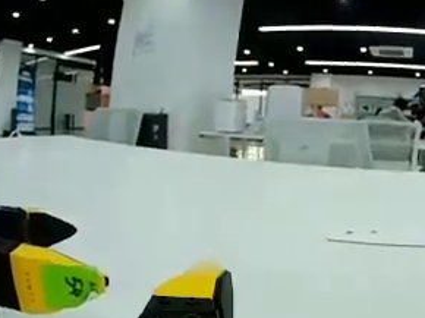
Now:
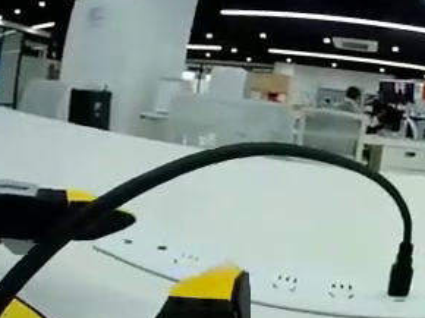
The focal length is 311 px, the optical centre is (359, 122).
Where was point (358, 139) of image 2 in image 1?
[413, 146]
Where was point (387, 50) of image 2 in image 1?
[422, 55]
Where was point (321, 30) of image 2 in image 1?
[358, 40]
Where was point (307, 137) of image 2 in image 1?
[369, 146]
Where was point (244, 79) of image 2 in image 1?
[300, 96]
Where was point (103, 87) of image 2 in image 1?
[159, 109]
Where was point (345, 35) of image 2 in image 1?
[381, 44]
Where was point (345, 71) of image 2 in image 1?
[380, 77]
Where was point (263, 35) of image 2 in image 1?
[300, 48]
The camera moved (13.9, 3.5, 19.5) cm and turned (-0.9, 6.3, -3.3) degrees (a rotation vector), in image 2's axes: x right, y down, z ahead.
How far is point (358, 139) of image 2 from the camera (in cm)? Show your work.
Match in image 1: (413, 146)
Lens distortion: small
With the camera's turn undone = (413, 146) rotated by (0.9, -6.3, 3.3) degrees = (377, 143)
Disparity in x = 377 - 358 = 19 px
Pixels from centre = 377 - 359 = 18 px
Depth = (focal length · move right - pixels from centre · move ahead) / disparity = (311 · 13.9 - 18 · 19.5) / 19 = (4322.9 - 351) / 19 = 3971.9 / 19 = 209.0 cm
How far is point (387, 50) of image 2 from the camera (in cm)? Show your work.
Match in image 1: (422, 55)
Lens distortion: small
With the camera's turn undone = (422, 55) rotated by (0.9, -6.3, 3.3) degrees = (391, 54)
Disparity in x = 391 - 387 = 4 px, too small to triangulate
Estimated depth ≈ 496.4 cm
